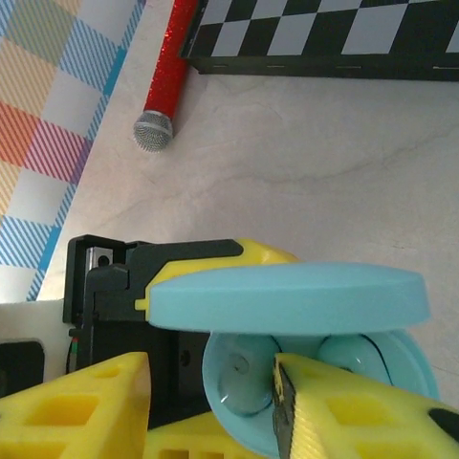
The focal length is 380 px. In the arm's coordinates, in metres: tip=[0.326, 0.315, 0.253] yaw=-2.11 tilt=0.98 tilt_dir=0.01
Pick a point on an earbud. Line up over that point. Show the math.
Earbud: at (353, 353)
Going straight down, the gripper lands at: (242, 370)
Gap right in the picture ≈ 0.030 m
Gap up in the picture ≈ 0.004 m
Picture right, in the arm's axes = (cos(yaw), sin(yaw)) = (cos(-2.11), sin(-2.11)) = (-0.513, -0.858)
Picture up, in the arm's axes = (-sin(yaw), cos(yaw)) = (0.858, -0.513)
Move = gap right × picture right + gap up × picture up = 0.030 × (-0.513, -0.858) + 0.004 × (0.858, -0.513) = (-0.012, -0.028) m
Goal = tip + move = (0.326, 0.315) + (-0.012, -0.028) = (0.314, 0.287) m
Length of the move = √((-0.012)² + (-0.028)²) = 0.030 m
Lined up before the move (within 0.02 m)? 0.030 ≥ 0.02, so no
